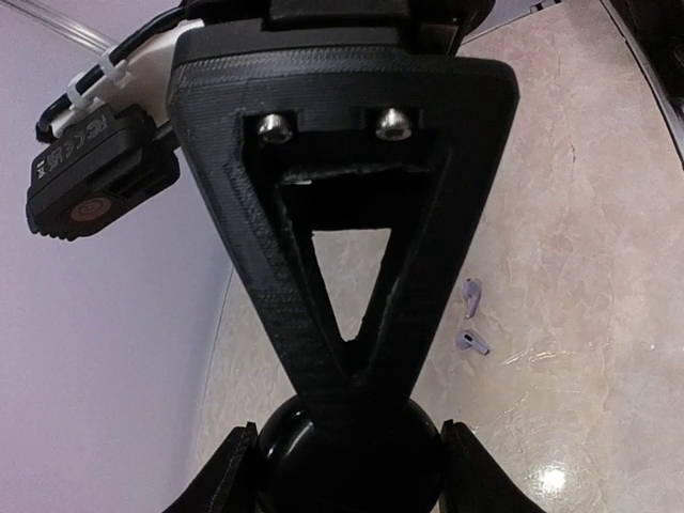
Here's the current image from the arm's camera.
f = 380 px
**Question:** What depth does the camera see point (291, 263) at? Round it.
**Answer:** Approximately 0.07 m

**Question:** Give me the direct distance from point (107, 324) to point (506, 152). Round it.
**Answer:** Approximately 0.64 m

**Question:** Distance between point (155, 400) and point (137, 312) please
Round it.
**Answer:** Approximately 0.16 m

**Question:** Of point (607, 207) and point (107, 324), which has the smaller depth?
**Answer:** Point (607, 207)

**Question:** i need the depth for point (238, 351)
Round it.
**Answer:** Approximately 0.58 m

